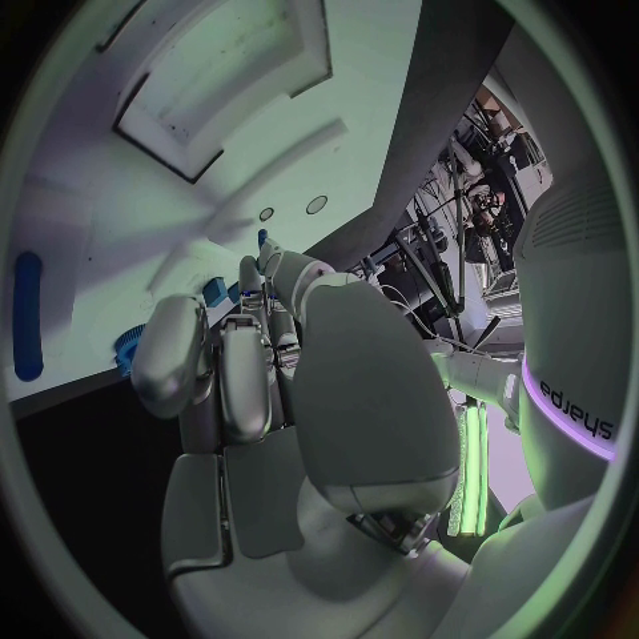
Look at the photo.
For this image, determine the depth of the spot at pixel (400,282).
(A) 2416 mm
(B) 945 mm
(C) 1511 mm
(C) 1511 mm
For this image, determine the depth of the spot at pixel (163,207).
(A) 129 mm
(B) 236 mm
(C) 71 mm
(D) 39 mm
(C) 71 mm
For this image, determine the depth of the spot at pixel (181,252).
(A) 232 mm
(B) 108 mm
(B) 108 mm
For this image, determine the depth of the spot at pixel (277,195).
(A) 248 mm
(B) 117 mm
(B) 117 mm
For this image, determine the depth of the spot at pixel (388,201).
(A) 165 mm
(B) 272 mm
(B) 272 mm
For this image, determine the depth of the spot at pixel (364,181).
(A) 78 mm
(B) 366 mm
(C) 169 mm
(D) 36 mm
(C) 169 mm
